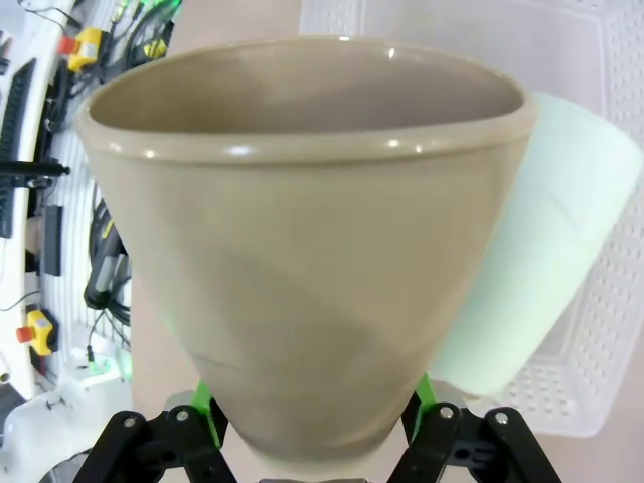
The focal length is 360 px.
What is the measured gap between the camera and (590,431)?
0.500 ft

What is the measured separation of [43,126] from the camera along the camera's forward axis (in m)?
0.627

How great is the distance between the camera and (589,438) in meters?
0.210

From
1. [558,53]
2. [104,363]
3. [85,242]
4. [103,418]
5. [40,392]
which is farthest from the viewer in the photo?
[40,392]

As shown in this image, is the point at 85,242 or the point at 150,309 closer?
the point at 150,309

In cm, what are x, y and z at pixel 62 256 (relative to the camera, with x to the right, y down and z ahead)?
(-54.9, 0.1, 63.9)

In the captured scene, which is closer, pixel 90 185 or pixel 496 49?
pixel 496 49

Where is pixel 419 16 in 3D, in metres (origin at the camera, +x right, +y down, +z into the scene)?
(0.077, -0.191, 0.243)

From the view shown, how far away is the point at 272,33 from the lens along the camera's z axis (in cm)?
28.8

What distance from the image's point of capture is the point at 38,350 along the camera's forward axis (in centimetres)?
62.8

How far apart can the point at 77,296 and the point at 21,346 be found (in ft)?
0.850

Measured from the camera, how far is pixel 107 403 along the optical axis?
0.514 m

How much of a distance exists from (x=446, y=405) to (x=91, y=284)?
60.5 centimetres

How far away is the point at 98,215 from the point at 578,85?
27.31 inches

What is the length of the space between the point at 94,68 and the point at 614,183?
30.37 inches

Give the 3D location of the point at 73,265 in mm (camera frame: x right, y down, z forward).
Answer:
(-505, 19, 625)

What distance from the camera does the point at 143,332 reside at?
35.9cm

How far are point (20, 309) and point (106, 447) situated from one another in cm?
85.1

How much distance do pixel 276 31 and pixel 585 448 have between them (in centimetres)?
44.6

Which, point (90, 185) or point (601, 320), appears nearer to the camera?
point (601, 320)

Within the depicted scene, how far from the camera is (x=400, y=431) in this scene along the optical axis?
10.43 inches

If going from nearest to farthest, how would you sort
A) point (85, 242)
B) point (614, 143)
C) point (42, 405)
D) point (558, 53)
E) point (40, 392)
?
1. point (614, 143)
2. point (558, 53)
3. point (42, 405)
4. point (85, 242)
5. point (40, 392)

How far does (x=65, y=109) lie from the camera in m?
0.587
